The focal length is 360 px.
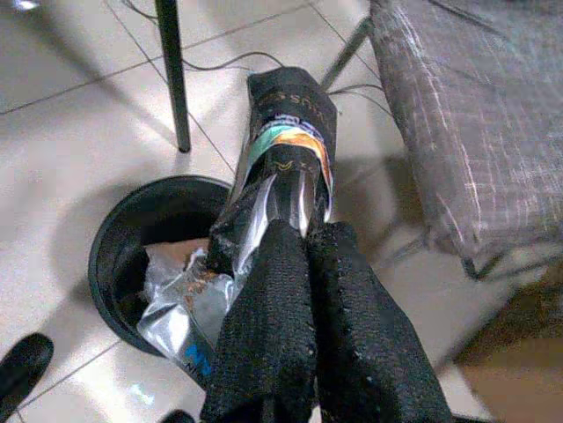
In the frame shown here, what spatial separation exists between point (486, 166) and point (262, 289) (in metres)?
0.39

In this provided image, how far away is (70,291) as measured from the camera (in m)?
0.62

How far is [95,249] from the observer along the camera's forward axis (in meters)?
0.42

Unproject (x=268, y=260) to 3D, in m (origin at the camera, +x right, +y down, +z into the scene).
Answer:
(-0.002, 0.010, 0.070)

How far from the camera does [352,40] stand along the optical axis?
63.3 centimetres

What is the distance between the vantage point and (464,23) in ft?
1.55

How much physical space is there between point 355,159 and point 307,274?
805mm

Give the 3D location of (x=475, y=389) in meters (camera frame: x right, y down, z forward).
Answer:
(0.407, 0.379, 0.747)

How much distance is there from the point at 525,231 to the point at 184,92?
535 millimetres

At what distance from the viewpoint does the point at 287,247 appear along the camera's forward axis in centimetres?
7.4

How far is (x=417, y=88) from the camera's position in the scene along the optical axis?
0.43 metres

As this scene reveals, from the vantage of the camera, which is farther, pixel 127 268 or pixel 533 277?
pixel 533 277

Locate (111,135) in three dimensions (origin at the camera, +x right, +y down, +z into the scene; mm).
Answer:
(-352, -150, 739)

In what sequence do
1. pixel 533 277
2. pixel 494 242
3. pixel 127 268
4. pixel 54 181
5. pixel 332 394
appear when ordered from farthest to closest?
1. pixel 533 277
2. pixel 54 181
3. pixel 127 268
4. pixel 494 242
5. pixel 332 394

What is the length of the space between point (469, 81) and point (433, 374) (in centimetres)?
45.3

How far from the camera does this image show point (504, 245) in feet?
1.25

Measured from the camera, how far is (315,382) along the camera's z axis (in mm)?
63

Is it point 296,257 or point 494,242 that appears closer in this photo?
point 296,257

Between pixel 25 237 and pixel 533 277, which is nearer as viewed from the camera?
pixel 25 237

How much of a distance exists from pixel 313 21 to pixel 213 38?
0.928ft

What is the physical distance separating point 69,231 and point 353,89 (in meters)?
0.72

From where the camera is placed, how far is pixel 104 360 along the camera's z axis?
600 millimetres

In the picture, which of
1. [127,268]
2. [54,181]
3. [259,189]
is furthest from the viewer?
[54,181]
